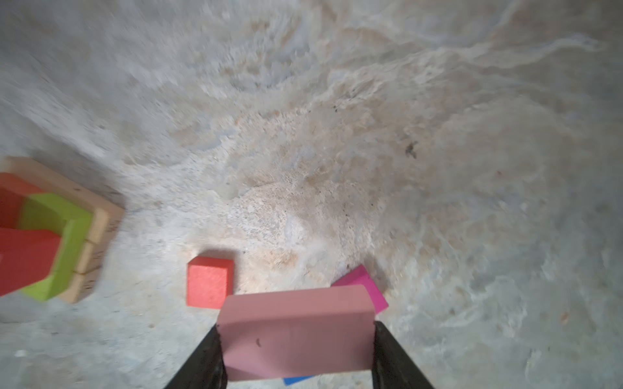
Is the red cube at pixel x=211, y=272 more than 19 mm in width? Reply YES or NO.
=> YES.
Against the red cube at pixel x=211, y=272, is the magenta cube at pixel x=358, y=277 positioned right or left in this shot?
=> right
